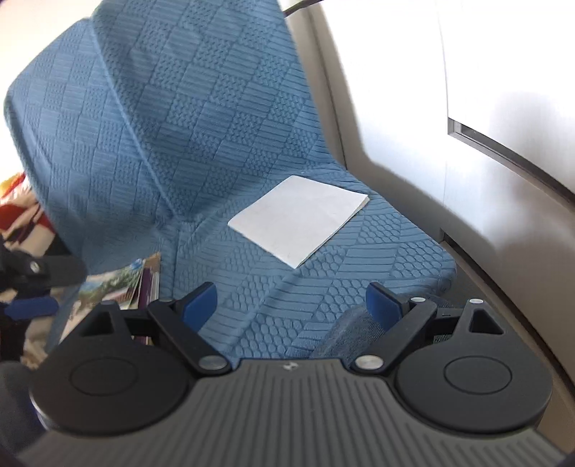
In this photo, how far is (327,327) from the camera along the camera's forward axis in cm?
26.2

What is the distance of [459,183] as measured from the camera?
1.053ft

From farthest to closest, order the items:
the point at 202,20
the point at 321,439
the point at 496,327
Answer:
the point at 202,20 → the point at 496,327 → the point at 321,439

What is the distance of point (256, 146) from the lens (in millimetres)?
479

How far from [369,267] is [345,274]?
30 mm

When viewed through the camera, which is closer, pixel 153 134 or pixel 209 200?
pixel 153 134

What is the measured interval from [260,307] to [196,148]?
308 mm

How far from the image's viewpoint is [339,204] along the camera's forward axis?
41.4 centimetres

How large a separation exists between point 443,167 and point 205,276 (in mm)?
388

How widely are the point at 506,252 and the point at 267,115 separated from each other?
44.4 centimetres

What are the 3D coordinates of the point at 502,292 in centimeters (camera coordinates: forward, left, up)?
(29.8, -31.2, -10.0)

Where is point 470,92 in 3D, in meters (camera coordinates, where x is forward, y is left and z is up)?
(0.223, -0.200, 0.150)

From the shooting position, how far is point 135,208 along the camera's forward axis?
49.0 cm

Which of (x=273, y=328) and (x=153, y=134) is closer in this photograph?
(x=273, y=328)

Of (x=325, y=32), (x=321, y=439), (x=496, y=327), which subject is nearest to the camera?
(x=321, y=439)

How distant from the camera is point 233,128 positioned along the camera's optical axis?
45.2cm

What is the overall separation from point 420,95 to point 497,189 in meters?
0.165

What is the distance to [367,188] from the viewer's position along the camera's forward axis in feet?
1.410

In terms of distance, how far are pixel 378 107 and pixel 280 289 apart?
344mm

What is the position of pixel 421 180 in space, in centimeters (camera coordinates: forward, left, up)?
(41.1, -21.6, 7.7)

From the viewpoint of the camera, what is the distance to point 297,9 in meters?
0.453

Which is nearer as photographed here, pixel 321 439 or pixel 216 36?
pixel 321 439

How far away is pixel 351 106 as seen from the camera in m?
0.498
